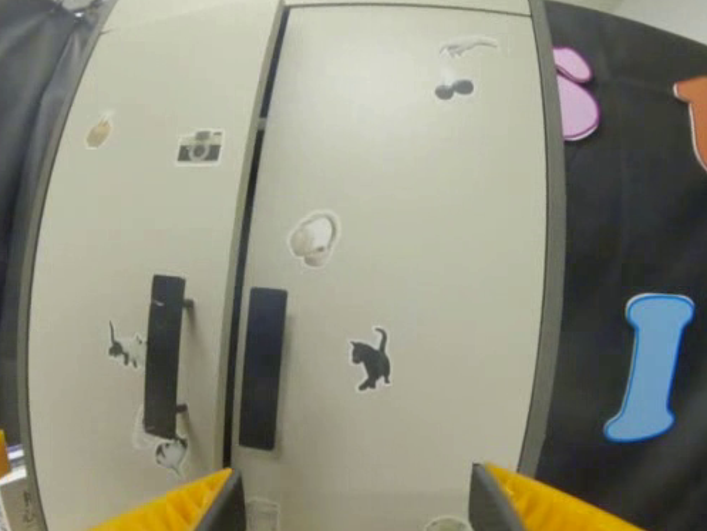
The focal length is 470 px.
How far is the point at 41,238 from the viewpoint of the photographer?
15.46 inches

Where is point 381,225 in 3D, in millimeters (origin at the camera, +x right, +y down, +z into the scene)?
(24, -38, 380)

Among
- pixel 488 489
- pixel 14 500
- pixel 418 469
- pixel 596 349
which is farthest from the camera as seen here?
pixel 596 349

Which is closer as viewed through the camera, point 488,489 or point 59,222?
point 488,489

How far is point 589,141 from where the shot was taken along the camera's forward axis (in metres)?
0.727

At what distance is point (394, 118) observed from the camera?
1.286ft

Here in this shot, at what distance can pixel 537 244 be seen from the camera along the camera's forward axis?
1.190 feet

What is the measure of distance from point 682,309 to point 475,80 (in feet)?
2.123

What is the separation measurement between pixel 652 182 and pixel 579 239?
196 millimetres

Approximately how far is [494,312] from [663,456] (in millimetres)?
744

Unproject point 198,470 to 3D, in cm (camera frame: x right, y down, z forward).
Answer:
(-13.1, 19.5, 33.4)

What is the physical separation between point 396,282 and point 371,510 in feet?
0.758

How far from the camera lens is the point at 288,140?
1.321ft

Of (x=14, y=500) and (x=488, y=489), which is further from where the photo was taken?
(x=14, y=500)

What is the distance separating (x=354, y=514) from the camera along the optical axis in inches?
13.94

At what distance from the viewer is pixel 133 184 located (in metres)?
0.382

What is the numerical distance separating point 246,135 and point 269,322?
0.181m

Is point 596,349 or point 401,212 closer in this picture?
point 401,212

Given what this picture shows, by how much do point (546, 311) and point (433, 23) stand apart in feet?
1.103

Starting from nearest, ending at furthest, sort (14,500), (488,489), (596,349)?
1. (488,489)
2. (14,500)
3. (596,349)

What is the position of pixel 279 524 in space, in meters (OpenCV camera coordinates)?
(-0.069, 0.274, 0.362)

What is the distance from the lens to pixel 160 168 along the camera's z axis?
38.0 cm

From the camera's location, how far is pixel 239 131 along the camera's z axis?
37.4 centimetres
